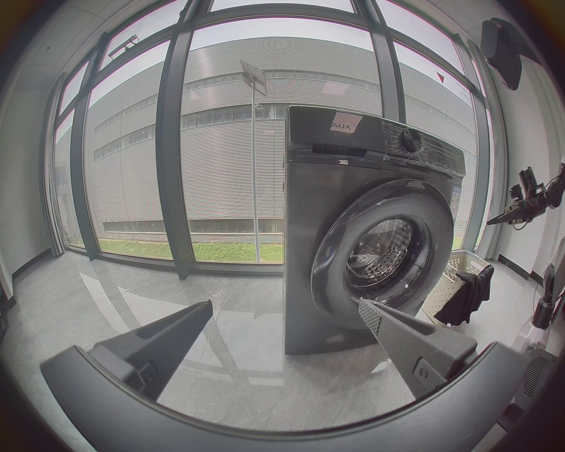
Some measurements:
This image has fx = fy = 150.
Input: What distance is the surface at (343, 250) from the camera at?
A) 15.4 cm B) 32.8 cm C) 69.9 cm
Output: B
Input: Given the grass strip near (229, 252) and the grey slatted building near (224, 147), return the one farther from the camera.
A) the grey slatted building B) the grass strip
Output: B
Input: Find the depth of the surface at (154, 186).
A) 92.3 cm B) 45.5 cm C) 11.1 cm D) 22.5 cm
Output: A
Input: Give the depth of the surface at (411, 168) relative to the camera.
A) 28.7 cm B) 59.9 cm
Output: A
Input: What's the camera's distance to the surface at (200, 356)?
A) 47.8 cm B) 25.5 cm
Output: A
